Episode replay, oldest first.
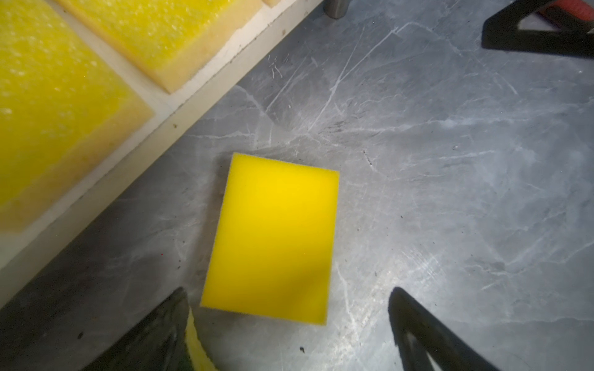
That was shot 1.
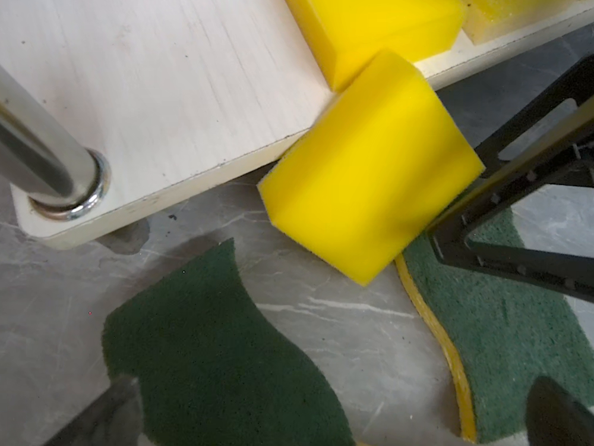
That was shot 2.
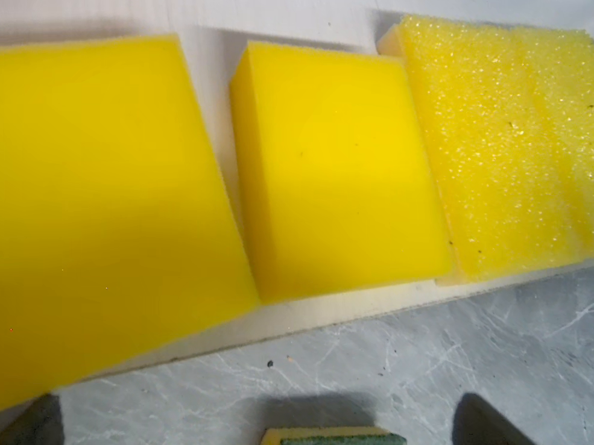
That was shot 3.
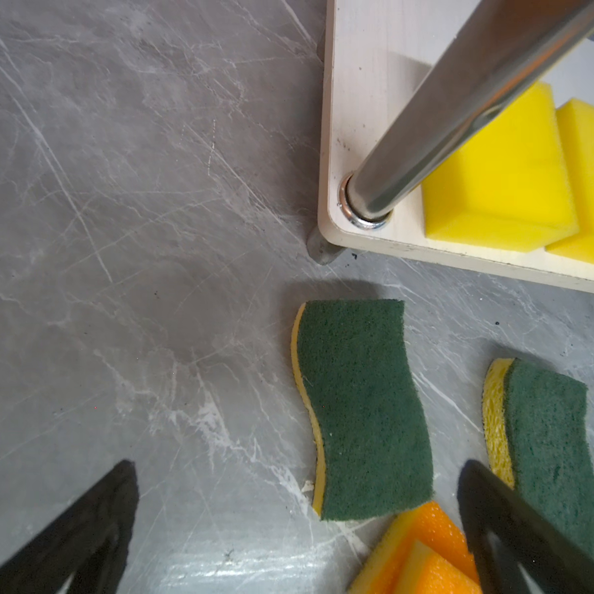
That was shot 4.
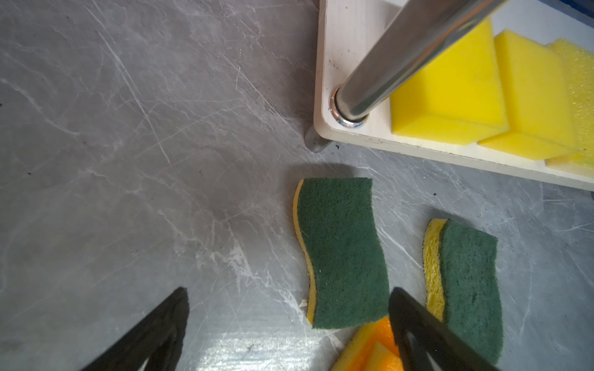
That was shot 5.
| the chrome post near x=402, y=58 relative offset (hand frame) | right 5.2 centimetres / up 9.2 centimetres / forward 4.4 centimetres |
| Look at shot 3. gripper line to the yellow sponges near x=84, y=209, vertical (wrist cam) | up 3.6 centimetres |
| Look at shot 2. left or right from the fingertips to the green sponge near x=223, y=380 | left |
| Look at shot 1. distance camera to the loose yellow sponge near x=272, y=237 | 12.2 centimetres |
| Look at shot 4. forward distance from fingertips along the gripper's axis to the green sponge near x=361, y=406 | 7.9 centimetres |
